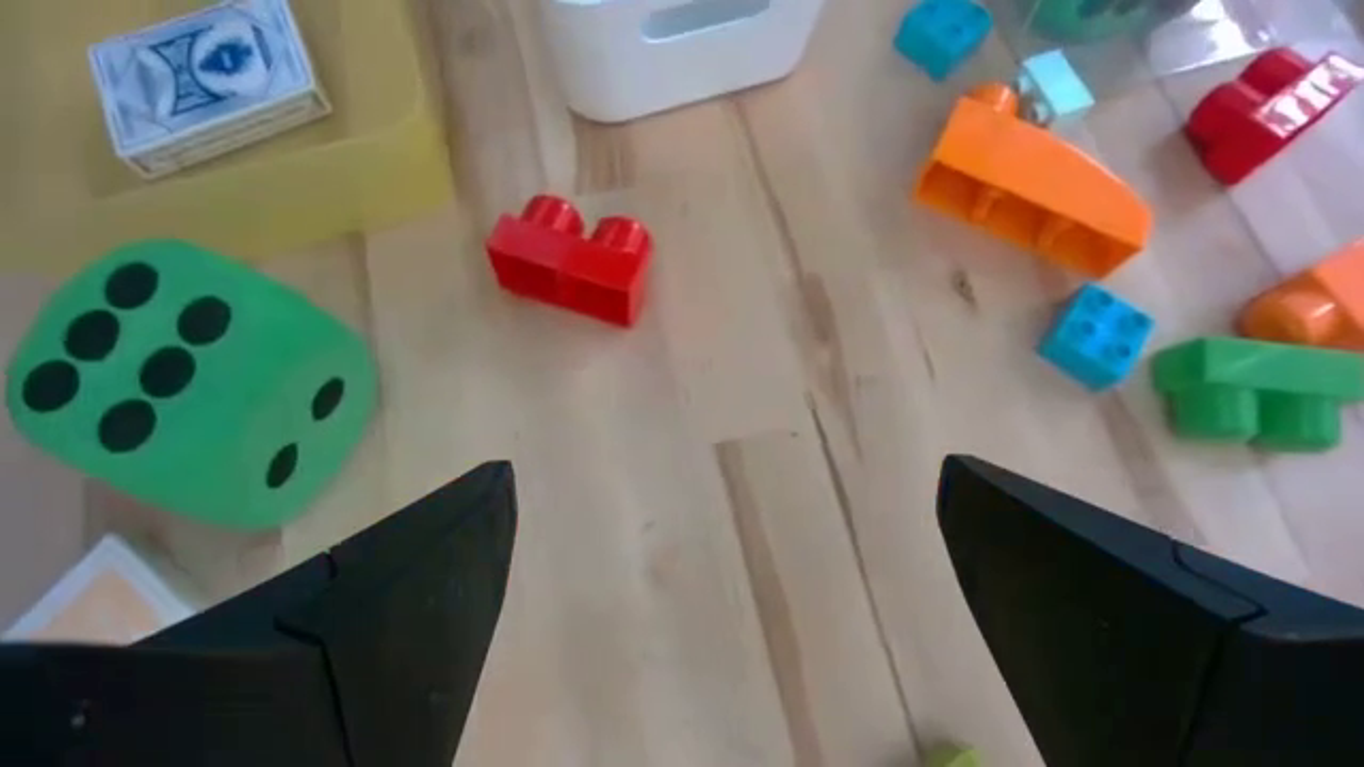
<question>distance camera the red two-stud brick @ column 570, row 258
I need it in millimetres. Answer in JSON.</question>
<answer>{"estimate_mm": 278}</answer>
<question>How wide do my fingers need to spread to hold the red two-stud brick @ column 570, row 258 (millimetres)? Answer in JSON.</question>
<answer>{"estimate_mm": 40}</answer>
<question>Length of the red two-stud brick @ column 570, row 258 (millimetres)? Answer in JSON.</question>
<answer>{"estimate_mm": 64}</answer>
